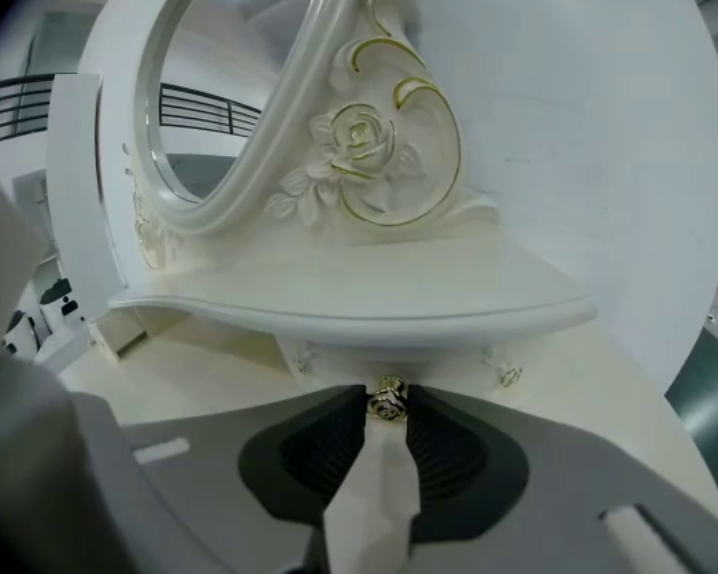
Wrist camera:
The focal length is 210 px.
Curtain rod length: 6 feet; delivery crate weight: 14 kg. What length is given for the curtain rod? 6 feet
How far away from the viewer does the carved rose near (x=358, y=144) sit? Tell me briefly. Looks like 16.6cm.
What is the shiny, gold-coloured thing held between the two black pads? It is a small ornate knob on the front of a drawer.
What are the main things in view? Mirror, white vanity, knob, gripper, railing
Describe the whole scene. A two-fingered gripper with black pads is closed around a knob on a white dressing table. Above it are a shelf and a framed mirror with carved floral decoration and gold trim. A dark railing can be seen in the background on the left.
